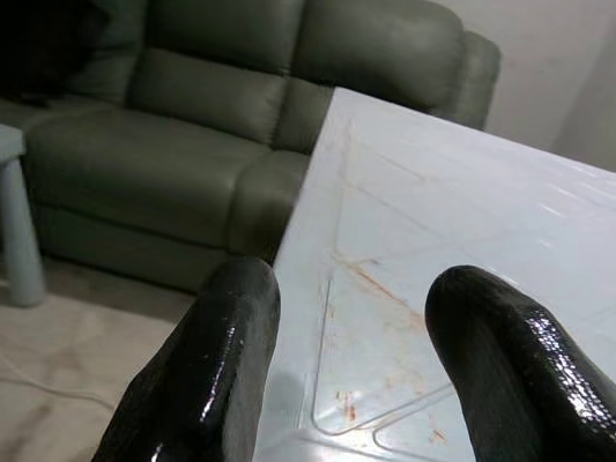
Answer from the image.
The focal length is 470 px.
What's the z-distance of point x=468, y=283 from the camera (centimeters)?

From the lens, point x=468, y=283 is about 9.0 centimeters away.

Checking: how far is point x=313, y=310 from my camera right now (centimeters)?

The z-distance from the camera to point x=313, y=310 is 25.3 centimeters.

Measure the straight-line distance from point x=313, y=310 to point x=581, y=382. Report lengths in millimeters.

Measured point to point, point x=313, y=310 and point x=581, y=382 are 196 millimeters apart.

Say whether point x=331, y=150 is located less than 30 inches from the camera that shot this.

Yep

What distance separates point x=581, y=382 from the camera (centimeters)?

The z-distance from the camera to point x=581, y=382 is 6.2 centimeters.

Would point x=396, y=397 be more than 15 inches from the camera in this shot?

Nope

